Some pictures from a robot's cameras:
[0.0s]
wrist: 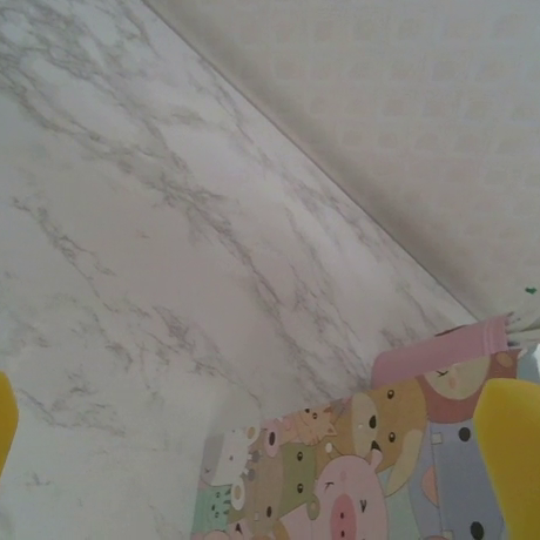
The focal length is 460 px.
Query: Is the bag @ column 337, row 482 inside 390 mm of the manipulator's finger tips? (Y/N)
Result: Y
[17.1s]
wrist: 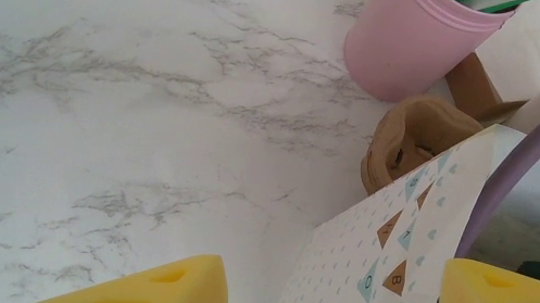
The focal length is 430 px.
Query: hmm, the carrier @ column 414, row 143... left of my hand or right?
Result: right
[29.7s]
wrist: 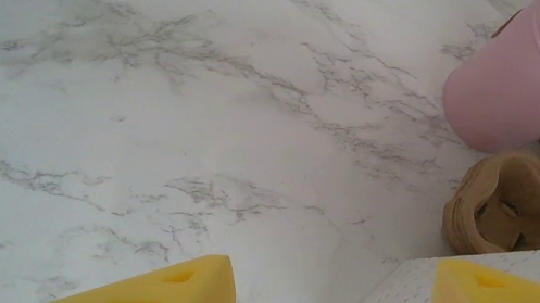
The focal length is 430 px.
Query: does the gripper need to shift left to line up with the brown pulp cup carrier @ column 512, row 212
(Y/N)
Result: N
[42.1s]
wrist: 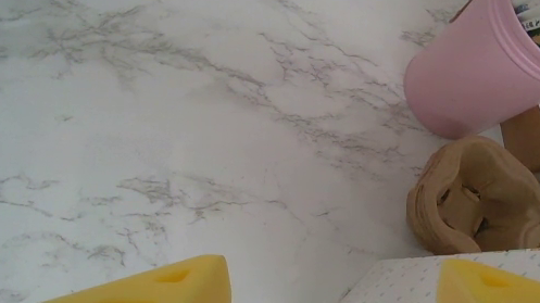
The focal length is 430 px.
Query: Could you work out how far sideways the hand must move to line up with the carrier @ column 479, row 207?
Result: right 130 mm
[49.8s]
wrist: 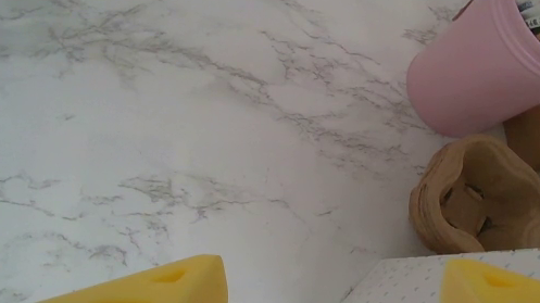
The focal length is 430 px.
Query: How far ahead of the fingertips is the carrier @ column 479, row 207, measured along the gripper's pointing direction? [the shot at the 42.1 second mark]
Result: approx. 243 mm
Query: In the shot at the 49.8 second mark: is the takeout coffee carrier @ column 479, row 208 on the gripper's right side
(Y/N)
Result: Y
